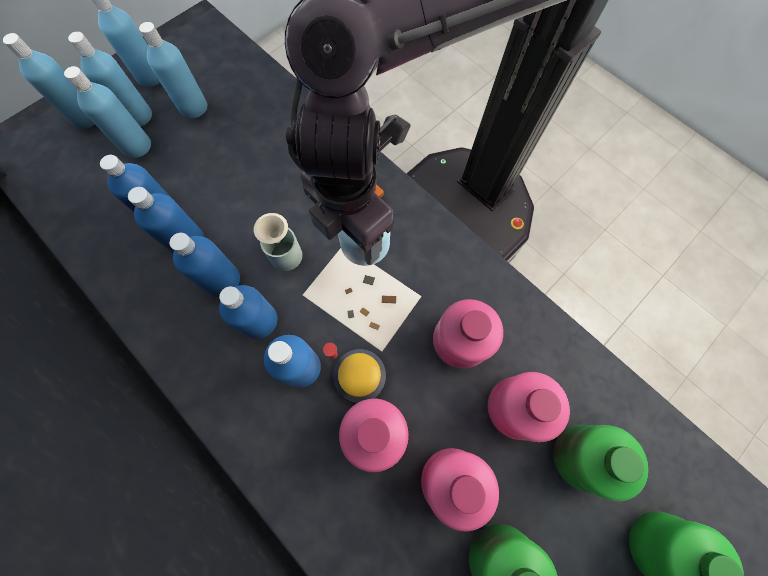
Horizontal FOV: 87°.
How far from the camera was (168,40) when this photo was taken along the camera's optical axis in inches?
40.86

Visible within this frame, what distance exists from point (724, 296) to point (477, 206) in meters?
1.140

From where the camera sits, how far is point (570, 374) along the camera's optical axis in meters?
0.784

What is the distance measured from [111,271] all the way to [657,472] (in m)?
1.128

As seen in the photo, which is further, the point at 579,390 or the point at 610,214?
the point at 610,214

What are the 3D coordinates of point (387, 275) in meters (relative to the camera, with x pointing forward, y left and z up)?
(0.841, -0.007, 0.026)

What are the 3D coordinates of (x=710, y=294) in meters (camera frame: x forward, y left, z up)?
(1.688, -1.366, -0.027)

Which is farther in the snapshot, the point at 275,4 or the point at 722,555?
the point at 275,4

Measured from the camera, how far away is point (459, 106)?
197.9 centimetres

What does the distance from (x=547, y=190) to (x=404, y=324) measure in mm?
1346

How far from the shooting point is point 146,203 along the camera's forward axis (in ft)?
2.254

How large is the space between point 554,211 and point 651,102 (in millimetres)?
834

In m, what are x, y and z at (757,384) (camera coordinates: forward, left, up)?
(1.573, -1.456, -0.376)

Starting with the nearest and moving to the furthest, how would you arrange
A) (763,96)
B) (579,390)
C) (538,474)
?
(538,474)
(579,390)
(763,96)

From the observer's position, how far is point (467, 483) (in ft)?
1.945

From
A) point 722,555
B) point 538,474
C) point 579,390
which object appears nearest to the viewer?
point 722,555

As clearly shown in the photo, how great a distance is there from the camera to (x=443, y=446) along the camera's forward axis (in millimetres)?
739

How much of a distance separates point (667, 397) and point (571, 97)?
4.758 feet

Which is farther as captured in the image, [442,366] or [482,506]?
[442,366]

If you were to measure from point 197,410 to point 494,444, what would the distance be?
1.819 feet

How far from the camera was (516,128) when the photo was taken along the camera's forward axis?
1144 millimetres

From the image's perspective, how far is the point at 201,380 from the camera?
77.0 centimetres

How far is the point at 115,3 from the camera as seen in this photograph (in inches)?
60.16
